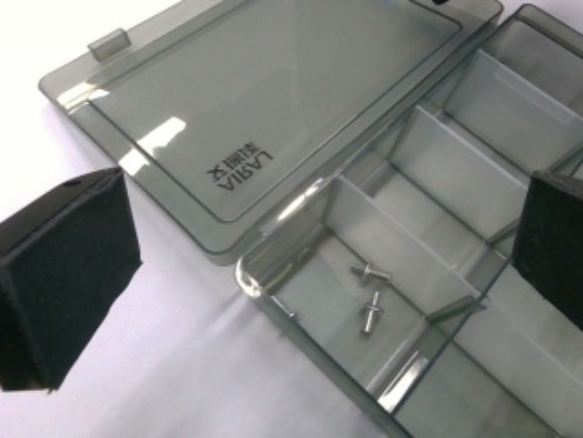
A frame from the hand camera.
the surface at [474, 411] / the surface at [551, 92] distance (centimetres):
16
the surface at [128, 267] or the surface at [551, 92] nearer camera:
surface at [128, 267]
the surface at [177, 281] → the surface at [113, 97] length (centimetres):
10
camera range to the surface at [512, 292] (centimetres):
17
closer: the surface at [177, 281] or the surface at [163, 68]:
surface at [177, 281]
the surface at [474, 411] depth (centimetres):
15
